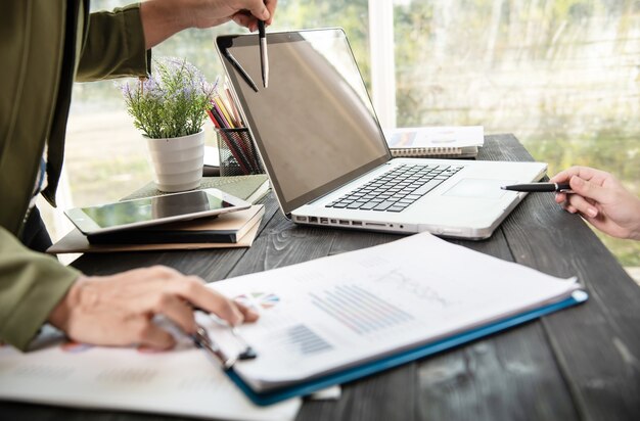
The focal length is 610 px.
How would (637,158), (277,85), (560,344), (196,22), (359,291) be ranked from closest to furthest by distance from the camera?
1. (560,344)
2. (359,291)
3. (277,85)
4. (196,22)
5. (637,158)

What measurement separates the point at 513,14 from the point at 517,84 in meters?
0.29

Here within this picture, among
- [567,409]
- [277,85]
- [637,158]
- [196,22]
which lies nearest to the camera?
[567,409]

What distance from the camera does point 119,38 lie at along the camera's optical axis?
1.24 metres

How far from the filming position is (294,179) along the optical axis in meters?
1.03

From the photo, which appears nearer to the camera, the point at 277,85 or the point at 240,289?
the point at 240,289

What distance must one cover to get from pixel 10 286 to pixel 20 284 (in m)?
0.01

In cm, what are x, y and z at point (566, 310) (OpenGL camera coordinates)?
(26, -10, -64)

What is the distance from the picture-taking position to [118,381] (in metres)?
0.54

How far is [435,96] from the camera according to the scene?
8.82 feet

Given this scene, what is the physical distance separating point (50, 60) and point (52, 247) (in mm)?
281

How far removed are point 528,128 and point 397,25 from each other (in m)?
0.72

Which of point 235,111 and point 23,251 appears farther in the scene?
point 235,111

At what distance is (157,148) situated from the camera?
1.18m

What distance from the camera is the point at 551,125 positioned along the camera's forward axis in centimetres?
261

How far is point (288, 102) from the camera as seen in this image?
1.12 metres

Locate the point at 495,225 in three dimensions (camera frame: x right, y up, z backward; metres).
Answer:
(0.25, -0.02, -0.88)

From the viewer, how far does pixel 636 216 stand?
99 cm

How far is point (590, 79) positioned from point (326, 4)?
1147 millimetres

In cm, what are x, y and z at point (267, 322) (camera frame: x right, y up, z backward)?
(-5, -11, -62)

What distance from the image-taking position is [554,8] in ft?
8.05

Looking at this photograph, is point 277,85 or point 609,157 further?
point 609,157

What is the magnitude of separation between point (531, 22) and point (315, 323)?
2253mm
